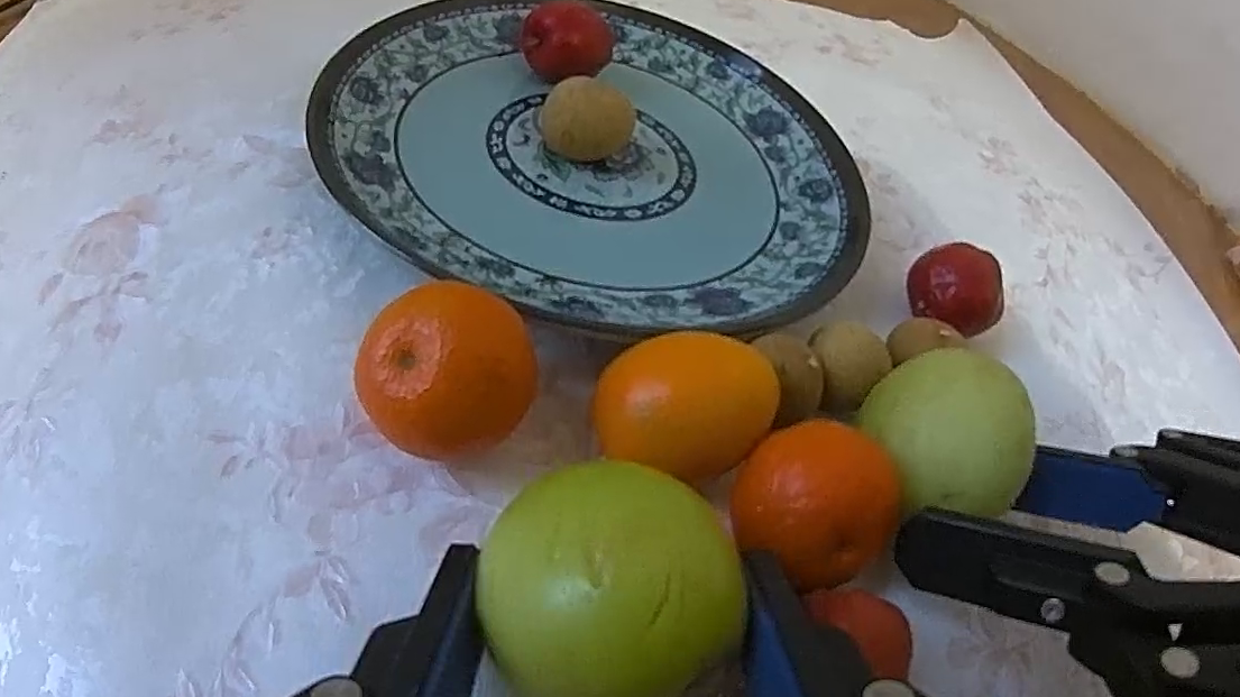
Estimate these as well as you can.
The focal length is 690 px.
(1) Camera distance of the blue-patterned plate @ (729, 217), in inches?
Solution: 8.0in
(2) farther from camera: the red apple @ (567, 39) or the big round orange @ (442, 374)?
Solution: the red apple
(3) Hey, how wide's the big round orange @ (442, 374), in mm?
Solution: 34mm
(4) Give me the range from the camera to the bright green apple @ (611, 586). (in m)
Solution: 0.091m
